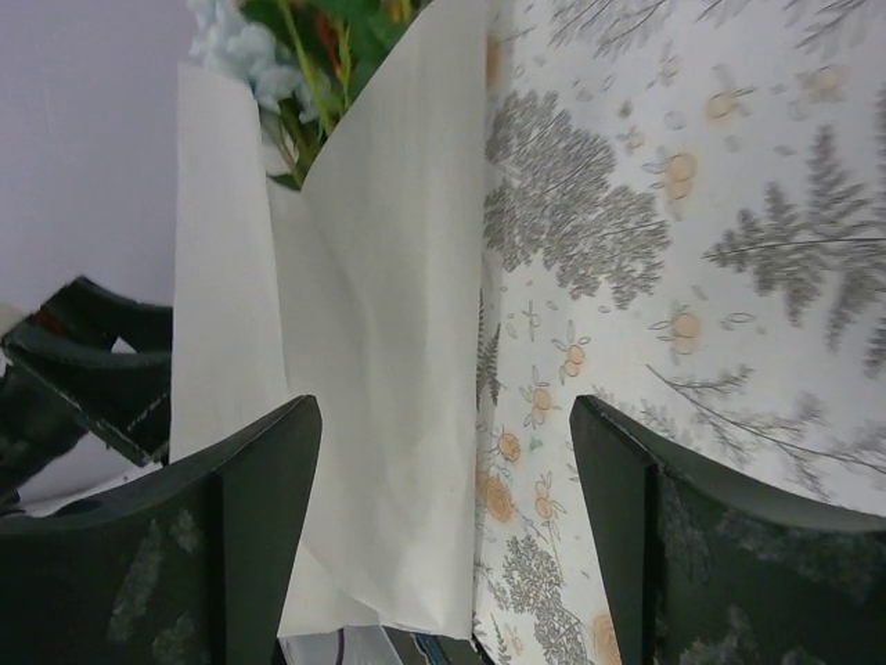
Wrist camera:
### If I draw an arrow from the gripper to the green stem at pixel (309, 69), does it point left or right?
left

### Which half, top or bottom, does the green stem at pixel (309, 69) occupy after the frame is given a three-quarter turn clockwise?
bottom

